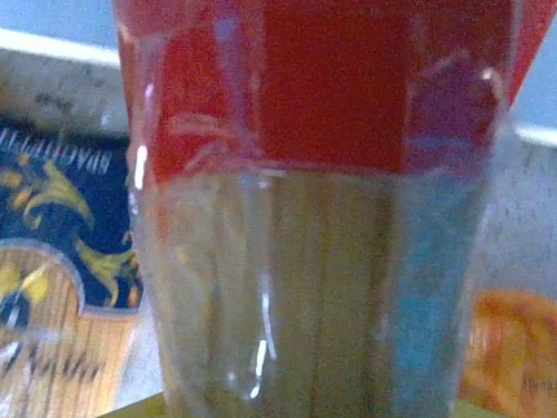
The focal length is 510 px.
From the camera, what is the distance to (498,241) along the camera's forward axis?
223 millimetres

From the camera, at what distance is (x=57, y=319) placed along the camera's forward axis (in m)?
0.18

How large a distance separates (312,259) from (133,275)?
0.15 m

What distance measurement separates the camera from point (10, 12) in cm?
14.7

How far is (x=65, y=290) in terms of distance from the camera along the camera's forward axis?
0.18 metres

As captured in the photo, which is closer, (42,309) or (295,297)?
(295,297)

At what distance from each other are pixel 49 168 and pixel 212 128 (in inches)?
5.43

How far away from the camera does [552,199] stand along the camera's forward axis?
225 mm

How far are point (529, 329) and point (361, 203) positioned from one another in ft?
0.48

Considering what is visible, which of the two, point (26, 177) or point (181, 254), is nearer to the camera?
point (181, 254)

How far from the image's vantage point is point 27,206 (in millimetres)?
181

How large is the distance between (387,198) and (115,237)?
0.488ft

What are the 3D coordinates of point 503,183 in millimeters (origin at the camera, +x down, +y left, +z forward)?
(-11, -99, 223)

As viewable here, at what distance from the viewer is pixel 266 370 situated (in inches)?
2.24

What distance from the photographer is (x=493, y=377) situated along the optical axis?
0.581ft

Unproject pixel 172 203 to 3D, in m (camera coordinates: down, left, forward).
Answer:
(-0.001, 0.013, 0.064)

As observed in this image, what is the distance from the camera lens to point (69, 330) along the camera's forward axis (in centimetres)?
18.6

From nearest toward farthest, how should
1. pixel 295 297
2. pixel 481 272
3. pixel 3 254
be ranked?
1. pixel 295 297
2. pixel 3 254
3. pixel 481 272

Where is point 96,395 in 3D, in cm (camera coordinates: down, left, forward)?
(7.2, 7.0, 19.2)

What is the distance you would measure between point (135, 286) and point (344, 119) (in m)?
0.15

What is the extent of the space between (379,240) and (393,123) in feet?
0.05

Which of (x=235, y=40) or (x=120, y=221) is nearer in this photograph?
(x=235, y=40)

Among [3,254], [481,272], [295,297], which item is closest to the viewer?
[295,297]
